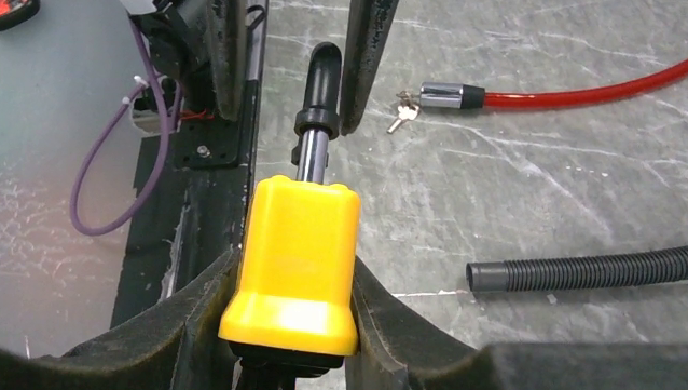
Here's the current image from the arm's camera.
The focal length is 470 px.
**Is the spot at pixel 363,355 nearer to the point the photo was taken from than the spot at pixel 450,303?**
Yes.

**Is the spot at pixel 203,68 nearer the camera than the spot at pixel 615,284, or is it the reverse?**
spot at pixel 615,284

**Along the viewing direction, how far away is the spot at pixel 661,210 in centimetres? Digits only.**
40.8

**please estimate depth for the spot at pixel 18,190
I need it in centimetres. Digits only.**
49.6

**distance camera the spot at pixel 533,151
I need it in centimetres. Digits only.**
44.9

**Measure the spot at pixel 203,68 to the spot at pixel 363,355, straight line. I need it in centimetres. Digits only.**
42.0

